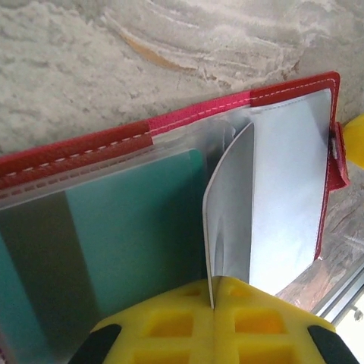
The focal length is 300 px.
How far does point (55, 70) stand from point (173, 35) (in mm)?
31

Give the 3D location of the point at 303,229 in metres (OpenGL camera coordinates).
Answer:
(0.065, -0.025, -0.152)

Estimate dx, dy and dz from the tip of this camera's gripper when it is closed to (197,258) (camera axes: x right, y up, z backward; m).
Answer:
(-0.005, 0.009, -0.007)

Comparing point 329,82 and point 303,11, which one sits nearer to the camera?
point 303,11

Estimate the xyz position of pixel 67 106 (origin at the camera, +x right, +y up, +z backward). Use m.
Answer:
(-0.025, 0.016, -0.067)

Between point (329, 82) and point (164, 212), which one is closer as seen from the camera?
point (164, 212)

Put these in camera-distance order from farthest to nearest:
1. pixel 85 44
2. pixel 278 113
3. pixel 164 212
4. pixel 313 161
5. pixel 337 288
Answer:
pixel 337 288 → pixel 313 161 → pixel 278 113 → pixel 164 212 → pixel 85 44

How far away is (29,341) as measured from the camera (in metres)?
0.07

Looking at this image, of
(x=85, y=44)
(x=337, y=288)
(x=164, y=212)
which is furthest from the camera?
(x=337, y=288)

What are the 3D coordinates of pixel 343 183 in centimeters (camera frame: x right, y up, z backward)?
(8.9, -0.1, -15.6)

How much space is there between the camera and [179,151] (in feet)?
0.28

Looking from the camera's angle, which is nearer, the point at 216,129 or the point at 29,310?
the point at 29,310

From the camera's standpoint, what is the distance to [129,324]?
0.212ft

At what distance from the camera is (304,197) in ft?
0.46

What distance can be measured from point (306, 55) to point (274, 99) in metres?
0.03

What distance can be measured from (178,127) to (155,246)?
0.115ft

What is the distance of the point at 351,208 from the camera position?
19.6cm

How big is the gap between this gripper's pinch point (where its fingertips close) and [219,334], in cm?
3.4

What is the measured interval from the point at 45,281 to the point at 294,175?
0.10 m

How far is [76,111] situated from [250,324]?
64 millimetres

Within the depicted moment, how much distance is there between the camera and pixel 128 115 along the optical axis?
0.250 ft

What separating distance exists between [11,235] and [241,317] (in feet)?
0.17

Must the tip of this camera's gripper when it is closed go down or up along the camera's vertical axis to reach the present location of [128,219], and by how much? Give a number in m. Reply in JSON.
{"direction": "up", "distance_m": 0.025}

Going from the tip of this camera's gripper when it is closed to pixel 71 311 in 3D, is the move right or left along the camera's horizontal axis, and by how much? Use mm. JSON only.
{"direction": "left", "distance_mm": 38}

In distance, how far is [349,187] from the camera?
18.2 cm

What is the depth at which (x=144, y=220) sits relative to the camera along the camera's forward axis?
0.272 ft

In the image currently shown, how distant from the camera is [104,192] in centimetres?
7.3
